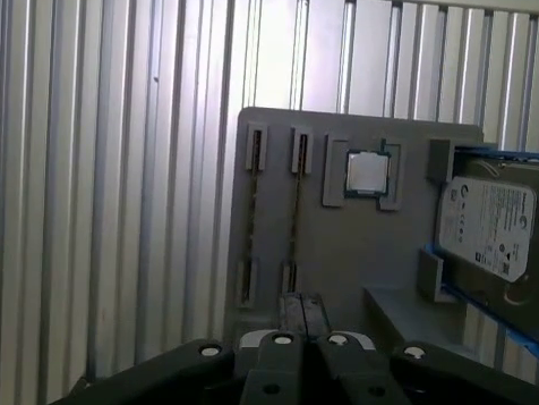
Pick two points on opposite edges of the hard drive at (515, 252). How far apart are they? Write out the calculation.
True size ≈ 10.2 cm
Endpoints: (506, 326), (528, 161)
Size in pixels = √((528 − 506)² + (326 − 161)²) = 166 px
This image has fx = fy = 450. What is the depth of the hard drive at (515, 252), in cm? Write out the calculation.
Distance from the camera = focal length × true size ÷ size in pixels = 450 × 10.2 ÷ 166 = 27.7 cm
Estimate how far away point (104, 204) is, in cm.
37.2
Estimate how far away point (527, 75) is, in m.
0.384
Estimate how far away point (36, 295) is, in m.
0.374
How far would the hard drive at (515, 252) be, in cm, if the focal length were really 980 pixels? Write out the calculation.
Distance from the camera = focal length × true size ÷ size in pixels = 980 × 10.2 ÷ 166 = 60.2 cm
